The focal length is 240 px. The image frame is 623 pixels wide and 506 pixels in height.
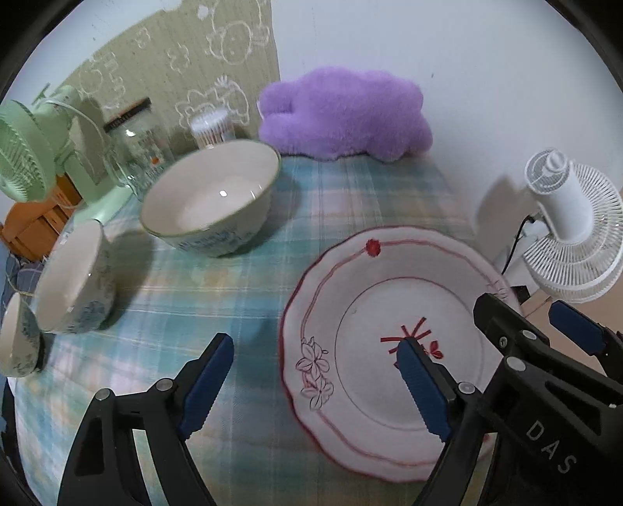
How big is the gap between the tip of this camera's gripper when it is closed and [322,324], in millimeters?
21

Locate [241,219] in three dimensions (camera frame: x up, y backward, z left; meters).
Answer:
(0.034, -0.151, 0.048)

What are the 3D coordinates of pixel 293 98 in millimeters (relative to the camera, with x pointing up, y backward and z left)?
(221, -246, 26)

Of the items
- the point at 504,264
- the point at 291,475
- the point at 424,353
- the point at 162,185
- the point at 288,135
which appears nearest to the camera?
the point at 424,353

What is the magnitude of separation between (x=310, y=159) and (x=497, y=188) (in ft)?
1.443

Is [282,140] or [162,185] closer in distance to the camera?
[162,185]

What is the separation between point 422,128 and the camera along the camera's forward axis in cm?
24.4

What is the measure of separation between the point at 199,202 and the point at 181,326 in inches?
4.71

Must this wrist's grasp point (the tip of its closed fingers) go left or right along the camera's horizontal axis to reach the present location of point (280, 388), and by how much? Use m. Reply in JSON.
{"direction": "left", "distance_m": 0.022}

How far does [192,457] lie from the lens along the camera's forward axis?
118 millimetres

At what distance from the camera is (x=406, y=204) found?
9.16 inches

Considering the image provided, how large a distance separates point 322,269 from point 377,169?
0.180 meters

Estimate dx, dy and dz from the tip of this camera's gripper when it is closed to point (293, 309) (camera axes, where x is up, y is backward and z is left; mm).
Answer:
(12, -13, 12)

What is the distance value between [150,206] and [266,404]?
18.3 cm

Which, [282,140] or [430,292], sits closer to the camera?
[430,292]

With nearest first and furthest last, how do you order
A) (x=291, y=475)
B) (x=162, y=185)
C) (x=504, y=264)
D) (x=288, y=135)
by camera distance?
(x=291, y=475) → (x=162, y=185) → (x=288, y=135) → (x=504, y=264)

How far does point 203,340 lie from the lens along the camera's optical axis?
0.553ft

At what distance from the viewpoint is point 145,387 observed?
146 millimetres

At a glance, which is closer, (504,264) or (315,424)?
(315,424)

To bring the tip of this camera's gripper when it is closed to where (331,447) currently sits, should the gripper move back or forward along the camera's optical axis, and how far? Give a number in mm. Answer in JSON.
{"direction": "back", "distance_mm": 31}

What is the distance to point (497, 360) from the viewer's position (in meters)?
0.127

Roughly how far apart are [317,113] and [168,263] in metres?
0.237

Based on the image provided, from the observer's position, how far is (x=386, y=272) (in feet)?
0.577

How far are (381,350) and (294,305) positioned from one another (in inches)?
2.64

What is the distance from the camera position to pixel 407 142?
9.95 inches

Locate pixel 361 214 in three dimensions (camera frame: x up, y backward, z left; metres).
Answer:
(0.056, -0.227, -0.047)

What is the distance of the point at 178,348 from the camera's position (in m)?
0.165
